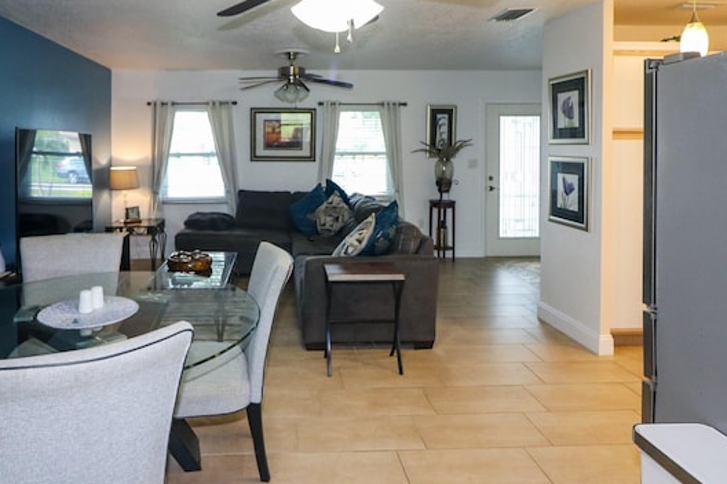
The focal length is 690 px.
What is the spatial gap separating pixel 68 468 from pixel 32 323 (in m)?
1.08

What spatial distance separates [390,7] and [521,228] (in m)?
5.03

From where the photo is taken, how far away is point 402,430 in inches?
135

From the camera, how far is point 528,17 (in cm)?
534

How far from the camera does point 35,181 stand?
16.2 ft

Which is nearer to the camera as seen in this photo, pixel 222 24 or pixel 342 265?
pixel 342 265

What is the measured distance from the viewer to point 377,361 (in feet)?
15.1

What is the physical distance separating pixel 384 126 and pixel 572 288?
168 inches

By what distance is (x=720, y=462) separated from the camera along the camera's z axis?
1.45m

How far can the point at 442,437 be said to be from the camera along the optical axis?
3351mm

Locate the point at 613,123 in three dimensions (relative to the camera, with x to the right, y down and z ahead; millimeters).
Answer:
(1718, -814, 4805)

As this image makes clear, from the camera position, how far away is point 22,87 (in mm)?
5472

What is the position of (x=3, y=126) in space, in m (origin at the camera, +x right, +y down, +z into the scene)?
(-2.68, -0.86, 5.07)

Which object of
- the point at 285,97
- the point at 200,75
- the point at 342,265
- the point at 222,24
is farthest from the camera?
the point at 200,75

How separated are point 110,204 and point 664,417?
7.65 meters

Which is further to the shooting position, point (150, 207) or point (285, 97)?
point (150, 207)

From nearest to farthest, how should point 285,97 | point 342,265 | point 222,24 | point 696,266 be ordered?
point 696,266
point 342,265
point 222,24
point 285,97

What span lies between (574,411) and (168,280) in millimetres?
2277

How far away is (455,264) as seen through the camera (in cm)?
872

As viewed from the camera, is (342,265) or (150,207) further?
(150,207)

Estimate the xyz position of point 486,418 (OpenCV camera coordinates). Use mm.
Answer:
(645, 925, 3607)

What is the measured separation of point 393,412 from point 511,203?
6085 millimetres

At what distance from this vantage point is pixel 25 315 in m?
2.66
